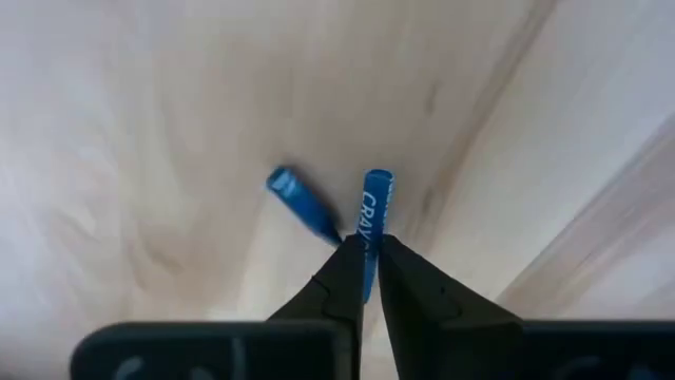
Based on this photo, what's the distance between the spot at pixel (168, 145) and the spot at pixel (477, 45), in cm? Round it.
They're about 9 centimetres apart.

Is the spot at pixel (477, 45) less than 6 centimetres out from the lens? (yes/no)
no

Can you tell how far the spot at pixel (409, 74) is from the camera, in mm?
Around 84 millimetres.

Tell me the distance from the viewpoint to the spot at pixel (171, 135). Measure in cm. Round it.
10 centimetres.

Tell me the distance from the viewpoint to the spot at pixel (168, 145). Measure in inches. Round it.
Estimated at 4 inches.

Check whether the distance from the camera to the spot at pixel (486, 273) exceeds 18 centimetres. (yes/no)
no

